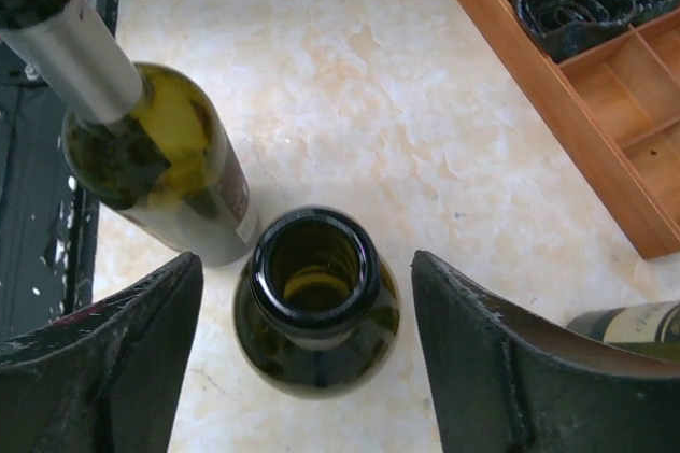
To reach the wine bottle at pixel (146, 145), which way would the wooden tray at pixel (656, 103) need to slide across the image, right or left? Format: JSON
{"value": "left"}

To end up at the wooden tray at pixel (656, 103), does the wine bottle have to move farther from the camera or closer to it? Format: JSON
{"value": "farther"}

